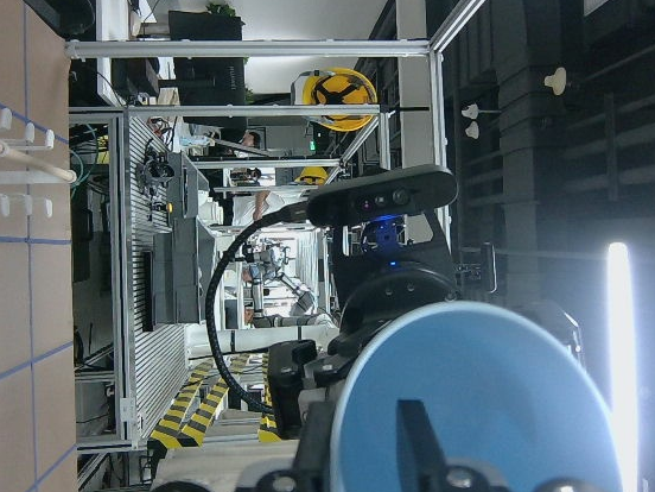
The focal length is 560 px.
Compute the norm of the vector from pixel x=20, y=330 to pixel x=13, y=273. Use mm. 106 millimetres
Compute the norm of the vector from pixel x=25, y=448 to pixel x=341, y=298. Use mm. 962 millimetres
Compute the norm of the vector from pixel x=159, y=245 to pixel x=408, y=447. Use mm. 1988 millimetres
